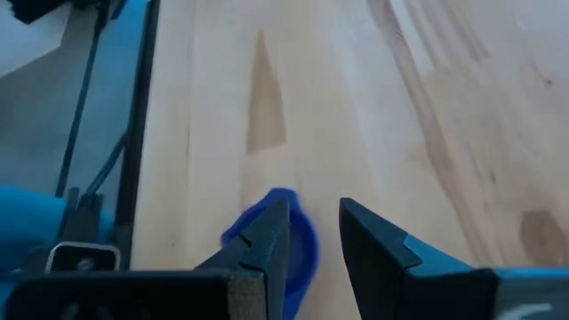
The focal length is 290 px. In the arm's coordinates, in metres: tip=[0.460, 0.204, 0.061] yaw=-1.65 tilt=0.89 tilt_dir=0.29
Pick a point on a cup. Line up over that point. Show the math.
Cup: pixel (303, 251)
Going straight down, the gripper lands at: (354, 239)
Error right in the image ≈ -0.023 m
Error up in the image ≈ -0.008 m
Image right, in the arm's axes = (cos(yaw), sin(yaw)) = (cos(-1.65), sin(-1.65)) = (-0.079, -0.997)
Image up, in the arm's axes = (-sin(yaw), cos(yaw)) = (0.997, -0.079)
Move = error right × image right + error up × image up = -0.023 × (-0.079, -0.997) + (-0.008) × (0.997, -0.079) = (-0.006, 0.024) m
Target = tip + move = (0.460, 0.204) + (-0.006, 0.024) = (0.454, 0.228) m
Length of the move = √((-0.006)² + 0.024²) = 0.025 m
Lined up already (within 0.02 m)? 0.025 ≥ 0.02, so no
